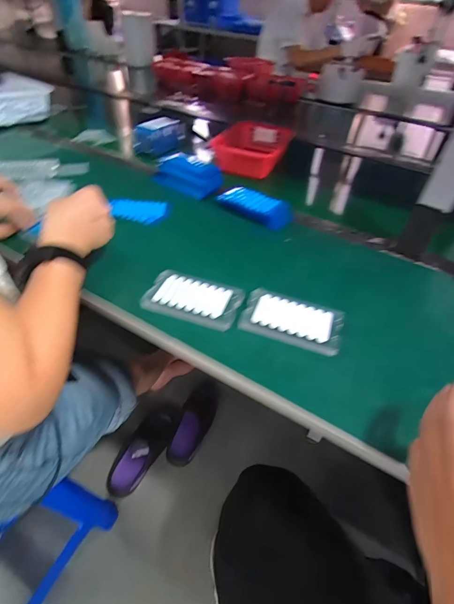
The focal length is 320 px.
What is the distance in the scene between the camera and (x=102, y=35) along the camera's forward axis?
2015mm

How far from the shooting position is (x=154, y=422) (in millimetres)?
1010

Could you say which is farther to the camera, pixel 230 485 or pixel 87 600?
pixel 230 485

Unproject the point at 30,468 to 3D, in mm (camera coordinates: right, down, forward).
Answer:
(-297, 252, 482)

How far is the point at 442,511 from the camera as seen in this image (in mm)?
231

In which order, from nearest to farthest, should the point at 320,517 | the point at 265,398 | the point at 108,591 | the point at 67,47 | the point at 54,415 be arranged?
the point at 265,398
the point at 320,517
the point at 54,415
the point at 108,591
the point at 67,47

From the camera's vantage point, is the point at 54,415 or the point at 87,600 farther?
the point at 87,600

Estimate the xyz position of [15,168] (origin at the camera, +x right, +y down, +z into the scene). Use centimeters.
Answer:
(-45.7, -29.0, 69.0)

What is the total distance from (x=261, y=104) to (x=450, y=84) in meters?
1.446

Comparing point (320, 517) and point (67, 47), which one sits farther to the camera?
point (67, 47)

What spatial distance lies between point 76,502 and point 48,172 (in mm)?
731

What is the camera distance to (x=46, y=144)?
0.909m

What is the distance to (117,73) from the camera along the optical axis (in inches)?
72.02

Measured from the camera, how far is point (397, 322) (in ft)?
1.867

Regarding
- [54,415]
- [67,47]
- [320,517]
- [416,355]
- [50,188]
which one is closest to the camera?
[320,517]

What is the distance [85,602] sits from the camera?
0.768 metres

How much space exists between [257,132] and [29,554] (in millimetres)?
1243

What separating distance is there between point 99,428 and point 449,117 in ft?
8.463

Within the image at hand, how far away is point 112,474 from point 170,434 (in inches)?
7.50

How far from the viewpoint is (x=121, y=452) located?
3.056ft

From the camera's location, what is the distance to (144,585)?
81.6 centimetres

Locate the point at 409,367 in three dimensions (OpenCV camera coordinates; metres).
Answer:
(0.324, 0.116, 0.567)

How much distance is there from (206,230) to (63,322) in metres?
0.325
